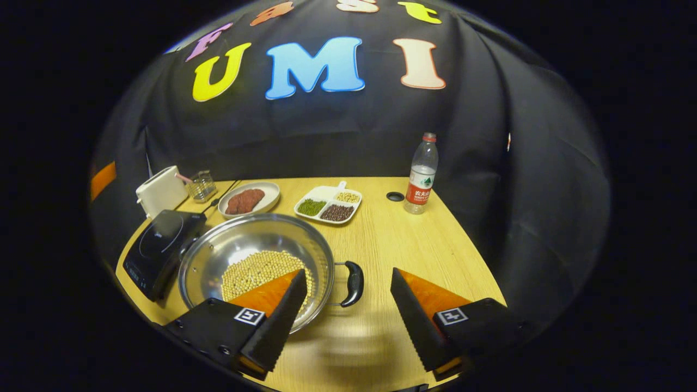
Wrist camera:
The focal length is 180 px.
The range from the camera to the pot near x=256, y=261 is 28.7 centimetres.
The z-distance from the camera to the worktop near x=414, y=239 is 35.4 centimetres.
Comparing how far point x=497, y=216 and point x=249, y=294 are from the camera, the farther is point x=497, y=216.
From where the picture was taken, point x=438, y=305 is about 7.7 centimetres away.
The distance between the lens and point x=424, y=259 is 30.1 centimetres.
